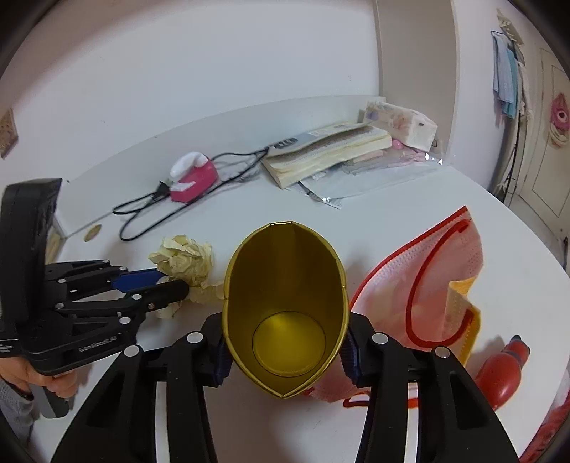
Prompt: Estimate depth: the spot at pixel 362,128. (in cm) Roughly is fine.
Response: The depth is 32 cm.

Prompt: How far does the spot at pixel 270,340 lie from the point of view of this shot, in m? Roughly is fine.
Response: About 0.12 m.

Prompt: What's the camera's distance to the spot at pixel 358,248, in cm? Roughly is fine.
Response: I'd estimate 21 cm.

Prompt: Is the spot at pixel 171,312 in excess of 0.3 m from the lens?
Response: No

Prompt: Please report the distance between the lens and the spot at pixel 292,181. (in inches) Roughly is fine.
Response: It's roughly 12 in from the lens.

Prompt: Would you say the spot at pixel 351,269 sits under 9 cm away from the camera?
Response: No

